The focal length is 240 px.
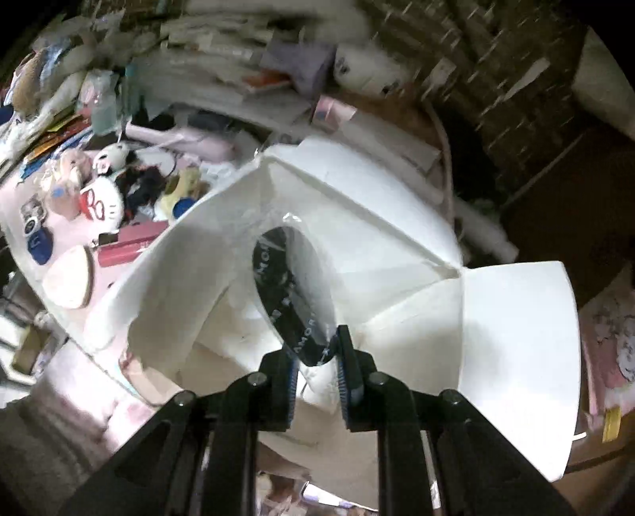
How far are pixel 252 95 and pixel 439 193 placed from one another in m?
0.265

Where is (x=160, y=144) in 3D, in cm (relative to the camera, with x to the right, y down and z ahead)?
(-22.1, -17.6, 25.8)

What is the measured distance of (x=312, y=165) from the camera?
0.142m

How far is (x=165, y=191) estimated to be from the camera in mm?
226

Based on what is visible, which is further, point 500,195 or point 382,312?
point 500,195

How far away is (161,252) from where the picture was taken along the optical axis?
9.6 centimetres

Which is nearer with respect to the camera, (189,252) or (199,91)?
(189,252)

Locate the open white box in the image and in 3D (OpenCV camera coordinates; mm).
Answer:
(397, 254), at (53, -10, 156)

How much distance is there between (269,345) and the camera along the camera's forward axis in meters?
0.214

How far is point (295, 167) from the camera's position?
0.138 meters

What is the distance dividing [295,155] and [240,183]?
0.040 metres

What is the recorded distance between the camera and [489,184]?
34.1 cm

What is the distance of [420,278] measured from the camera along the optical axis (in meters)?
0.163

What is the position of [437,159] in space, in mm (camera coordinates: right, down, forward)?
(140, -127, 238)

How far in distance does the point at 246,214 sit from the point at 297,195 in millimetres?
36

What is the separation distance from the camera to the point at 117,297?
0.076 m

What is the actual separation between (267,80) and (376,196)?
0.270 metres

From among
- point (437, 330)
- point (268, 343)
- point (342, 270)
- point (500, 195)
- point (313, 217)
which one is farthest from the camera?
point (500, 195)
